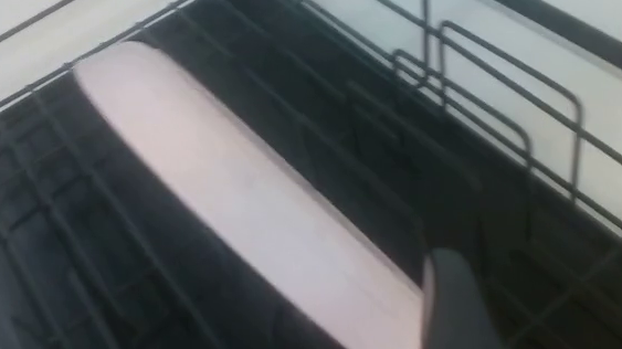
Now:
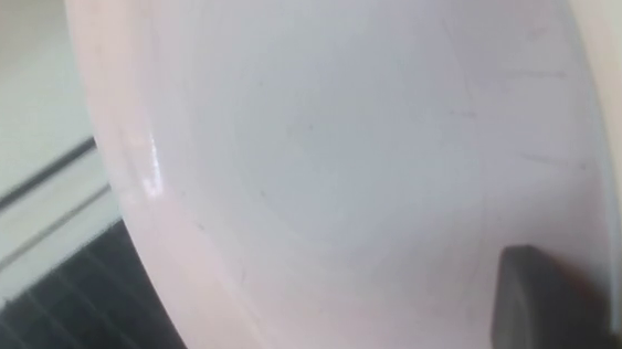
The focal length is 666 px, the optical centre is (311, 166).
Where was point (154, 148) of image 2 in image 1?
out of view
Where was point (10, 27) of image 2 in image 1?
out of view
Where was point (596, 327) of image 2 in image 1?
on the gripper
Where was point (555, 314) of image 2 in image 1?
on the gripper
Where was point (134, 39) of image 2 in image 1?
out of view
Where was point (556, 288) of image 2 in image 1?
on the gripper
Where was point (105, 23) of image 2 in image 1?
out of view
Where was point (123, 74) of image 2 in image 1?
out of view
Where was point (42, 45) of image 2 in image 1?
out of view
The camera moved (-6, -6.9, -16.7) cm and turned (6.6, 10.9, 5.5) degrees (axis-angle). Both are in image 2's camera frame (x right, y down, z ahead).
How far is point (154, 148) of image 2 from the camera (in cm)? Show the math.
Match in image 1: out of view, so can't triangulate
Estimated depth ≈ 22.6 cm
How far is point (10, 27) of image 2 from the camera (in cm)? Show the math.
Match in image 1: out of view, so can't triangulate
Estimated depth ≈ 94.9 cm
